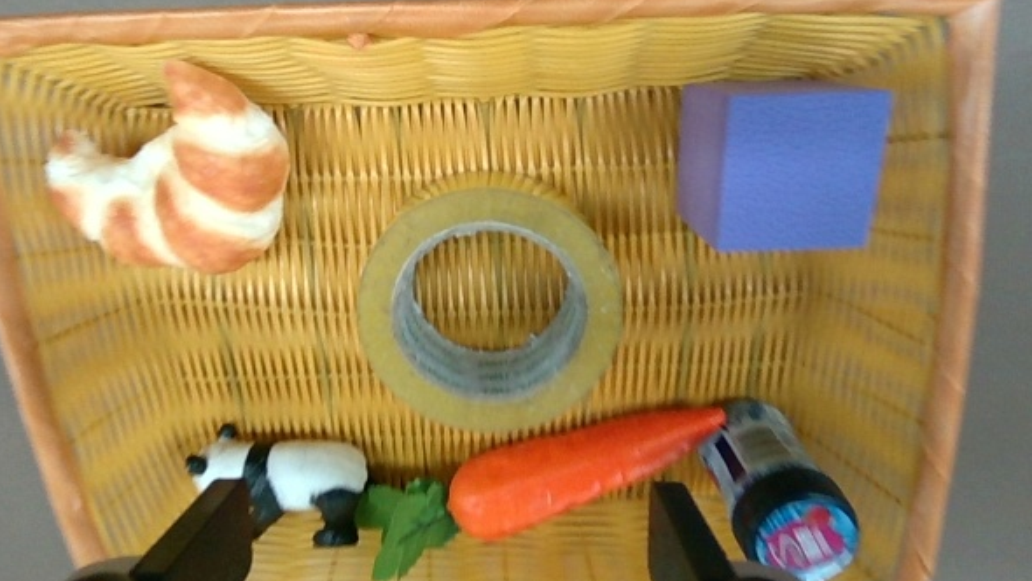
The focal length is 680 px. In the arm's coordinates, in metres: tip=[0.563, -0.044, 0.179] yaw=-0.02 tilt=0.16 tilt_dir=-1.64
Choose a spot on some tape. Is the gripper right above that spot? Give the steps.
Tape: at (464, 387)
Spot straight below the gripper: (473, 299)
Offset right in the image ≈ -0.003 m
Offset up in the image ≈ -0.028 m
Image right, in the arm's axes = (cos(yaw), sin(yaw)) = (cos(-0.02), sin(-0.02)) = (1.000, -0.020)
Image up, in the arm's axes = (-sin(yaw), cos(yaw)) = (0.020, 1.000)
Move = offset right × image right + offset up × image up = -0.003 × (1.000, -0.020) + (-0.028) × (0.020, 1.000) = (-0.004, -0.028) m
New position = tip + move = (0.563, -0.044) + (-0.004, -0.028) = (0.559, -0.072) m
Distance to move = √((-0.004)² + (-0.028)²) = 0.028 m
Lined up (within 0.02 m)? 0.028 ≥ 0.02, so no
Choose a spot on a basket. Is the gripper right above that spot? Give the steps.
Basket: at (553, 90)
Spot straight below the gripper: (473, 299)
Offset right in the image ≈ 0.039 m
Offset up in the image ≈ 0.101 m
Image right, in the arm's axes = (cos(yaw), sin(yaw)) = (cos(-0.02), sin(-0.02)) = (1.000, -0.020)
Image up, in the arm's axes = (-sin(yaw), cos(yaw)) = (0.020, 1.000)
Move = offset right × image right + offset up × image up = 0.039 × (1.000, -0.020) + 0.101 × (0.020, 1.000) = (0.041, 0.100) m
New position = tip + move = (0.563, -0.044) + (0.041, 0.100) = (0.604, 0.056) m
Distance to move = √(0.041² + 0.100²) = 0.108 m
Lined up (within 0.02 m)? 0.108 ≥ 0.02, so no
